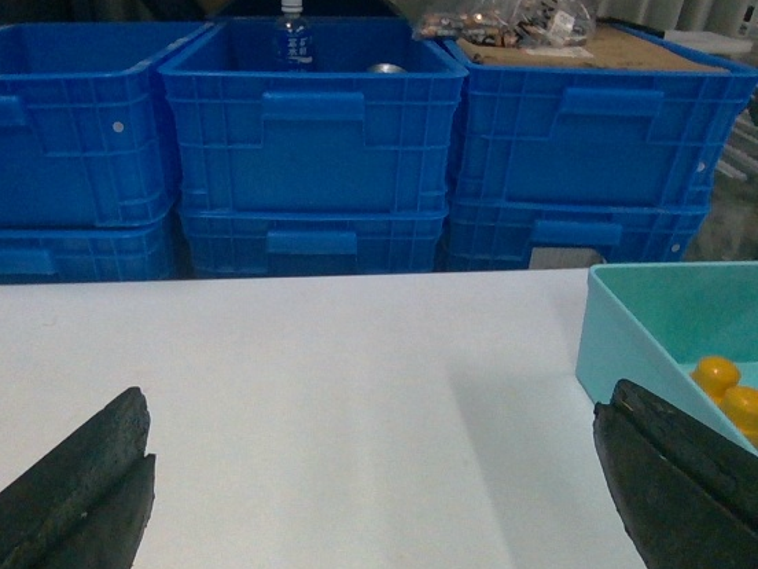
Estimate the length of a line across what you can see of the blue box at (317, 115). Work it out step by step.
Physical size ≈ 28.6 cm
Edges: (176, 115), (451, 115)
Size in pixels = 451 - 176 = 275 px
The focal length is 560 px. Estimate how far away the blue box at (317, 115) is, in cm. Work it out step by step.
Depth = focal length × physical size / size in pixels = 560 × 28.6 / 275 = 58.2 cm
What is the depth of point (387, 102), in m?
0.57
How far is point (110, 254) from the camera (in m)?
0.60
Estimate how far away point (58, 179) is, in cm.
56.0
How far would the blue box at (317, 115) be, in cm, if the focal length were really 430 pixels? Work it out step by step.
Depth = focal length × physical size / size in pixels = 430 × 28.6 / 275 = 44.7 cm
